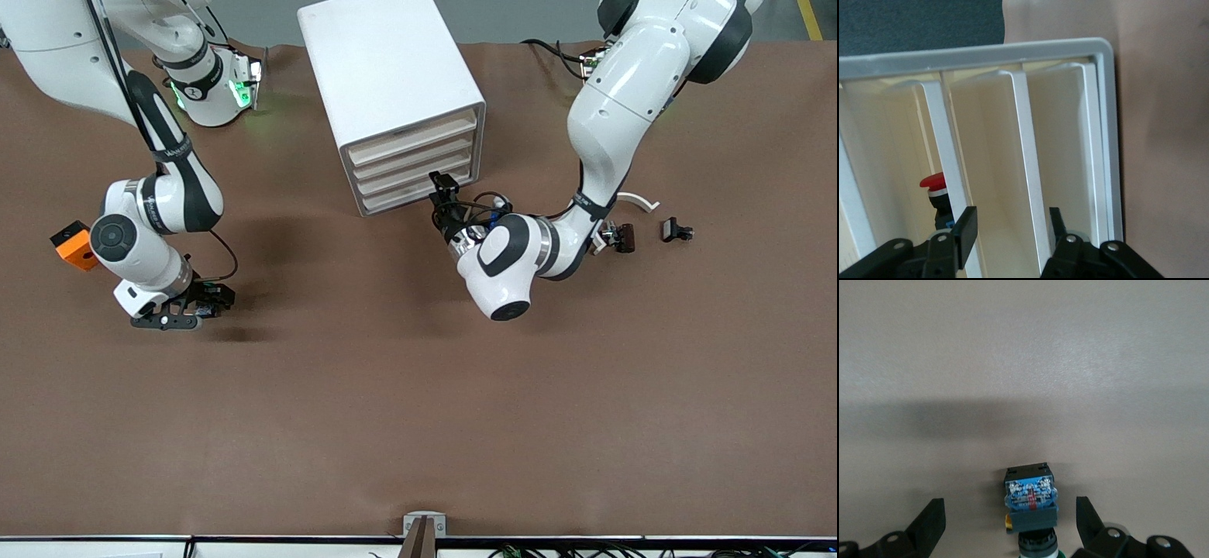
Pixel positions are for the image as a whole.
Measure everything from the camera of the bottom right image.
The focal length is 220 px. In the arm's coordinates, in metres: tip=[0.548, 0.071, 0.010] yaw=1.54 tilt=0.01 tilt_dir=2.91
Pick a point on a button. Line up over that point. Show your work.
Button: pixel (1030, 504)
Where the gripper would land: (1010, 501)
Gap right in the picture ≈ 0.014 m
Gap up in the picture ≈ 0.007 m
Picture right, in the arm's axes = (cos(yaw), sin(yaw)) = (cos(1.54), sin(1.54)) = (0.031, 1.000)
Picture up, in the arm's axes = (-sin(yaw), cos(yaw)) = (-1.000, 0.031)
Move = gap right × picture right + gap up × picture up = 0.014 × (0.031, 1.000) + 0.007 × (-1.000, 0.031) = (-0.007, 0.014) m
Goal = tip + move = (0.548, 0.071) + (-0.007, 0.014) = (0.541, 0.085) m
Length of the move = √((-0.007)² + 0.014²) = 0.016 m
Lined up before moving (within 0.02 m)? 0.016 < 0.02, so yes
